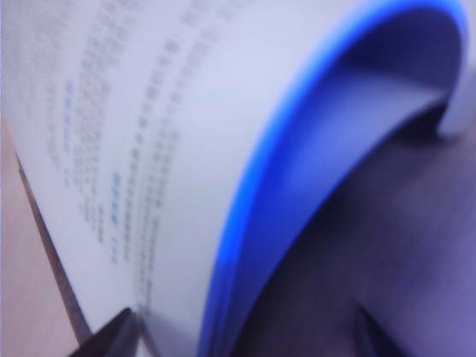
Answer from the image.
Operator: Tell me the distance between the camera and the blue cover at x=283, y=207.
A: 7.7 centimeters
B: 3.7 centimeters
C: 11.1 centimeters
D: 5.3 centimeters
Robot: A
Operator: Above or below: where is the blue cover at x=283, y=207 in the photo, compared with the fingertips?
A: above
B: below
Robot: A
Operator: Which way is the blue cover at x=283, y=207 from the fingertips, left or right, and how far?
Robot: right: 1.0 centimeters
